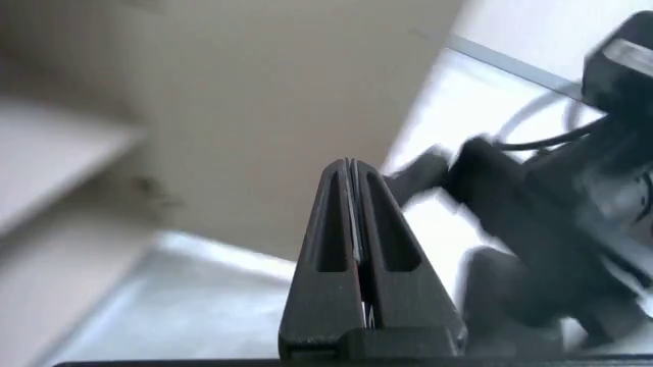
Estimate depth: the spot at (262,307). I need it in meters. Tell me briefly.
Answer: In camera coordinates, the spot at (262,307) has a depth of 0.818 m.
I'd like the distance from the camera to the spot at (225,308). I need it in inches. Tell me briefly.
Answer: Relative to the camera, the spot at (225,308) sits at a depth of 31.1 in.
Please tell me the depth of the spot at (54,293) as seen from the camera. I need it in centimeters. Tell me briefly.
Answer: The camera sees the spot at (54,293) at a depth of 56.0 cm.
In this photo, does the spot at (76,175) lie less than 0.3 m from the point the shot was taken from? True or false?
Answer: False
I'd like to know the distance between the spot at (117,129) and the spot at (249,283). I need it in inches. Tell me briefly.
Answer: The 3D distance between the spot at (117,129) and the spot at (249,283) comes to 19.9 in.
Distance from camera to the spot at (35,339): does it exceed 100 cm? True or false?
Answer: False
